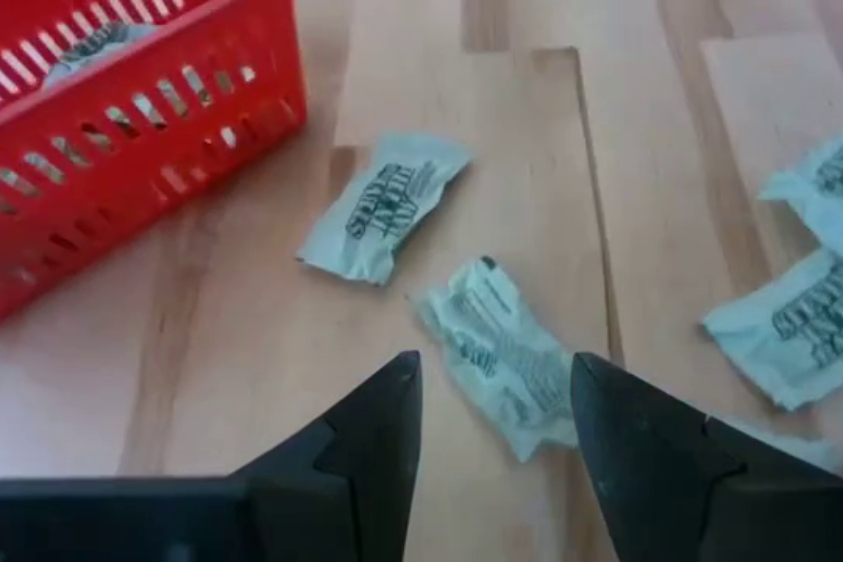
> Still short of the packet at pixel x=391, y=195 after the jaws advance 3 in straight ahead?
No
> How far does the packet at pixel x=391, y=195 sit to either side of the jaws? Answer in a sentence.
The left/right gap between the gripper fingers and the packet at pixel x=391, y=195 measures 1.1 in to the left.
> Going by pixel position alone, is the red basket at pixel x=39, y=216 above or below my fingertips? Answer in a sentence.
The red basket at pixel x=39, y=216 appears above the fingertips in the picture.
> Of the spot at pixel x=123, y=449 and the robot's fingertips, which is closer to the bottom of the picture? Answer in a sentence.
The spot at pixel x=123, y=449 is nearer the bottom of the picture than the robot's fingertips.
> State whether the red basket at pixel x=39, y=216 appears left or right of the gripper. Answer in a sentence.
To reach the red basket at pixel x=39, y=216, the hand has to go left.
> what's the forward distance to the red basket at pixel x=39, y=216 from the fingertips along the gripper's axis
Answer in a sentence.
The approach depth from the fingertips to the red basket at pixel x=39, y=216 is about 1.3 in.
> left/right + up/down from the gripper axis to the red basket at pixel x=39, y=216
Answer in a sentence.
Aligning the claw with the red basket at pixel x=39, y=216 in gripper coordinates takes 4.7 in to the left and 1.1 in up.
